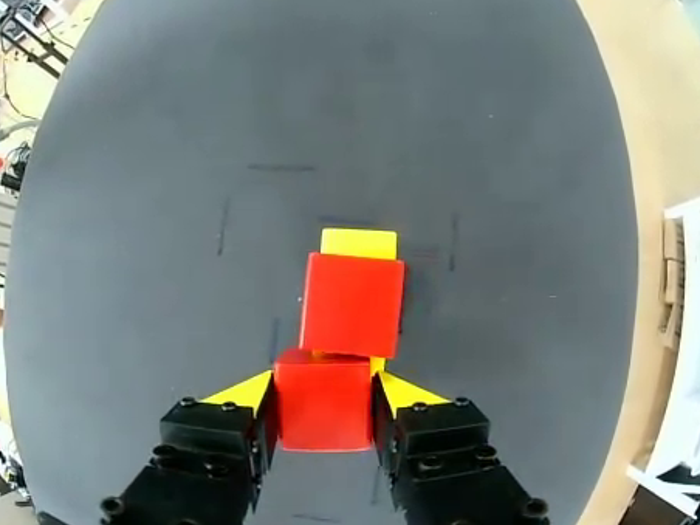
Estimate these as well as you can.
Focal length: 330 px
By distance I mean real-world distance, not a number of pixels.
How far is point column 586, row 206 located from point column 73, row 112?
537 millimeters
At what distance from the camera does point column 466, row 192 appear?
219 millimeters
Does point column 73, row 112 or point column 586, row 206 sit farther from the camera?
point column 73, row 112
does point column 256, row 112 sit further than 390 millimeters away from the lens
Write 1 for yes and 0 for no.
0
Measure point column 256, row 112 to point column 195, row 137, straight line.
55 millimeters
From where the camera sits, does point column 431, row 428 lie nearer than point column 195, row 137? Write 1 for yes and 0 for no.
1
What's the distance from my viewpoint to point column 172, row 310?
222 millimeters
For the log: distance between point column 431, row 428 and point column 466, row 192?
185 millimeters
